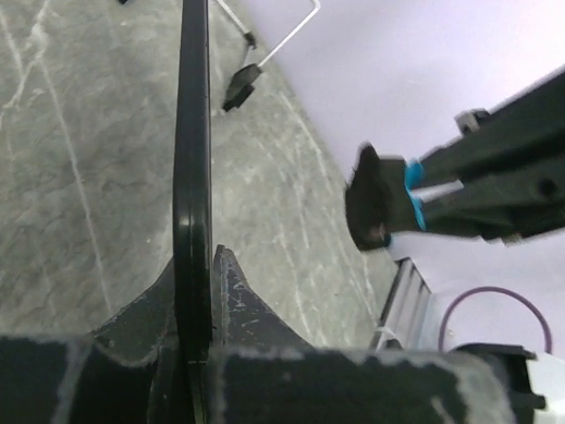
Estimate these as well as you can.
pixel (459, 266) depth beyond pixel (24, 217) (mm): 469
pixel (247, 232) depth from viewpoint (mm): 463
pixel (457, 230) behind pixel (418, 223) (depth) (mm): 46
pixel (312, 125) depth estimate (mm): 685
distance camera to pixel (231, 232) (mm): 442
measured distance pixel (418, 223) to pixel (457, 230) (mm): 57
